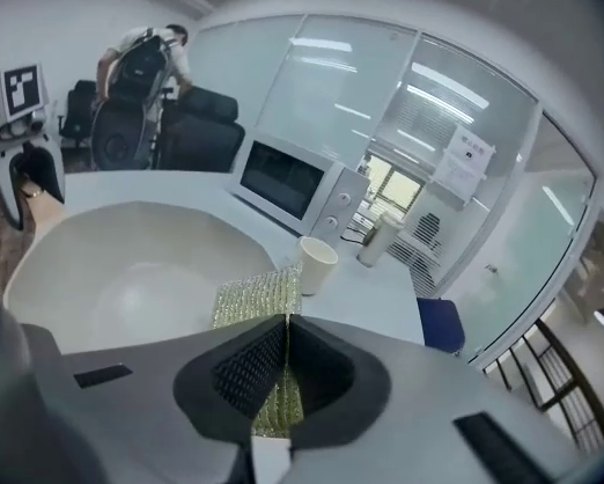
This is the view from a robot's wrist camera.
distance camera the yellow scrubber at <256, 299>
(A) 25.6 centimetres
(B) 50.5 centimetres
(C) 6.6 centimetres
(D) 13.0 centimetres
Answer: D
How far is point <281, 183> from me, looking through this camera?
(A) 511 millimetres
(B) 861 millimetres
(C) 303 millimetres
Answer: A
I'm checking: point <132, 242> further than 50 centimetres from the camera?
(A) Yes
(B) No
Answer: B
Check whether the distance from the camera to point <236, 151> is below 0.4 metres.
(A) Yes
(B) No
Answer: B
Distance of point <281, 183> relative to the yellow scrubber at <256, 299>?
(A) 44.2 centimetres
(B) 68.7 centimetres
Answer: A
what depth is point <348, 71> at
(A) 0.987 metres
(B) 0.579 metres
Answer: A
